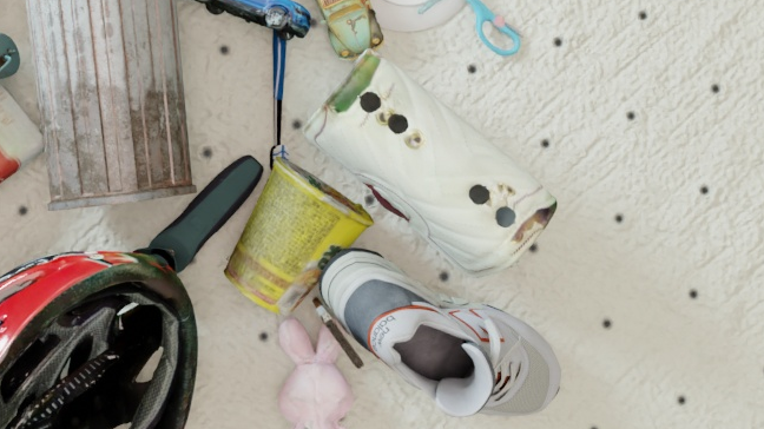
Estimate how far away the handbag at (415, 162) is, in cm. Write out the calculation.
Opposite edges: (335, 91), (527, 248)
True size ≈ 20.5 cm
Size in the image = √((527 - 335)² + (248 - 91)²) = 248 px
Focal length ≈ 1080 px
Distance = focal length · true size / size in the image = 1080 · 20.5 / 248 = 89.3 cm
